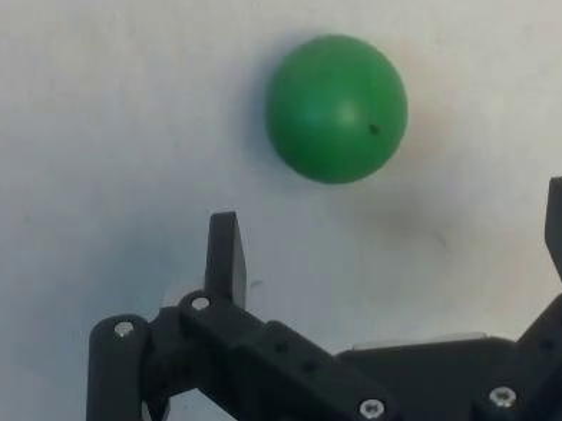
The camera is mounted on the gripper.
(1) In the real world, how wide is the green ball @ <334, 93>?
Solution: 1.7 inches
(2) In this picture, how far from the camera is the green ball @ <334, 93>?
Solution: 10.0 inches
